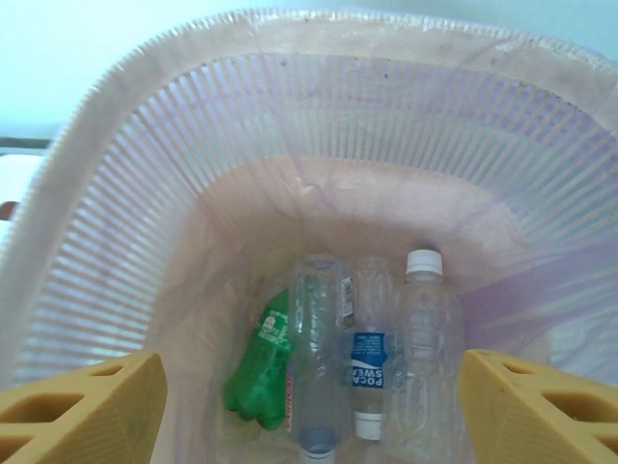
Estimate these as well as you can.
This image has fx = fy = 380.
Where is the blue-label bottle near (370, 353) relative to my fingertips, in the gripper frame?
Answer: 5.2 centimeters right, 17.2 centimeters down and 18.3 centimeters forward
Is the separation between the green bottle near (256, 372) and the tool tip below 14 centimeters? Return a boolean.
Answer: false
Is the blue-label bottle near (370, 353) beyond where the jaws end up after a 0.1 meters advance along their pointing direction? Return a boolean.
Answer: true
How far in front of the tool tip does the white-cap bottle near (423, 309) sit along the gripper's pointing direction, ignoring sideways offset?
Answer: 17.6 centimeters
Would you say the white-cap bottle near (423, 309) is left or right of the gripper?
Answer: right
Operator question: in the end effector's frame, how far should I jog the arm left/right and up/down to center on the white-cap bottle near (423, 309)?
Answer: 9.0 centimeters right and 11.8 centimeters down
